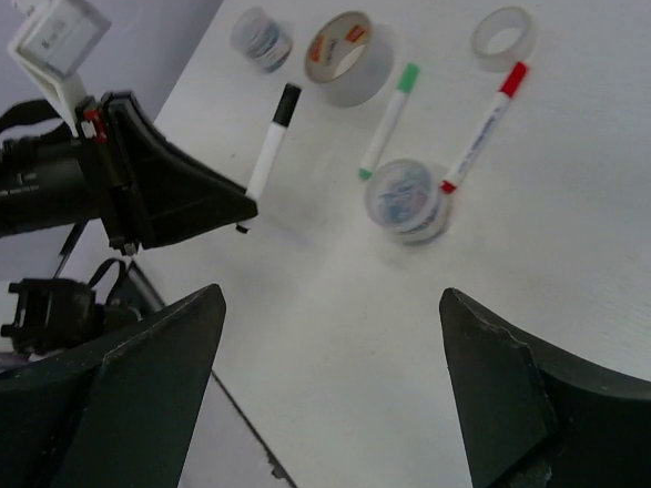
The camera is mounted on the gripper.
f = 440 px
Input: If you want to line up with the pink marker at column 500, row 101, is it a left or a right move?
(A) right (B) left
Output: A
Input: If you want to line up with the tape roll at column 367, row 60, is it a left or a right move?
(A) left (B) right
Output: B
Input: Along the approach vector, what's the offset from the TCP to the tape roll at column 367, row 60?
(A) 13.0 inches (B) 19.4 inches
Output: A
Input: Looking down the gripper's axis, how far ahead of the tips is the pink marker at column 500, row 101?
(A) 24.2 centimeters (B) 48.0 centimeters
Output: A
